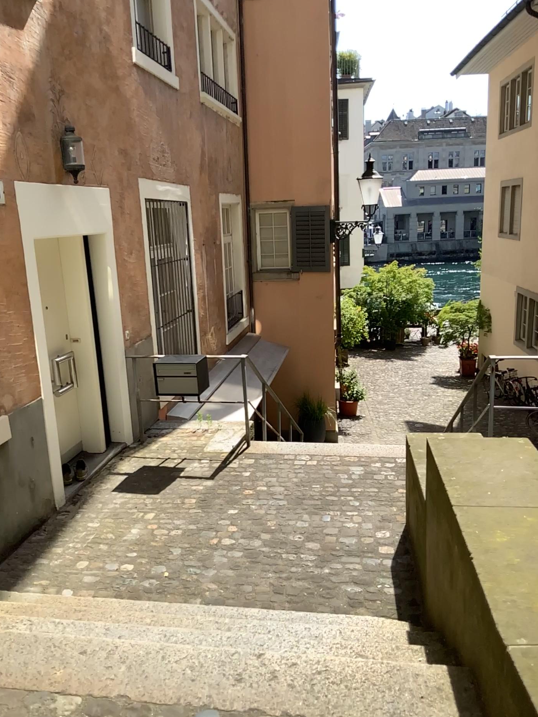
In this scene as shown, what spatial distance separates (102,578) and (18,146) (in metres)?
2.88

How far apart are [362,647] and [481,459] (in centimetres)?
101

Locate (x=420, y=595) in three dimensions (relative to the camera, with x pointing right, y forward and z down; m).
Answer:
(0.85, 3.45, 1.33)

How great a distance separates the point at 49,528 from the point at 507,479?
3217 millimetres

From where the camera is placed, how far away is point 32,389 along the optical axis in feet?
14.0

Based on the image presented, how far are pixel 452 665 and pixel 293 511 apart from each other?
7.89ft

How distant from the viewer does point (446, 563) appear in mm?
2437

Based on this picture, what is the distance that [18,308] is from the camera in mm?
4153

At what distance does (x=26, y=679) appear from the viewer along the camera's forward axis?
2.08 meters

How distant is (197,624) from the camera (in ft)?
8.42

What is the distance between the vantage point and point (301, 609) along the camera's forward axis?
3.33 m

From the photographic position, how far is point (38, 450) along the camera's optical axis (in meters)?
4.38

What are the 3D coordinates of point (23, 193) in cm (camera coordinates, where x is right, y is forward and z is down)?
(-179, 449, -121)

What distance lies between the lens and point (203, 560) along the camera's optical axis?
3905mm

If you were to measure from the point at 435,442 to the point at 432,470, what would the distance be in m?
0.22

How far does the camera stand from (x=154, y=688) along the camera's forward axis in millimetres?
2003

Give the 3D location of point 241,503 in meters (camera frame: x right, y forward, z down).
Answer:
(-0.22, 4.75, 1.11)

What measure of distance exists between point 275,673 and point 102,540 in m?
2.45
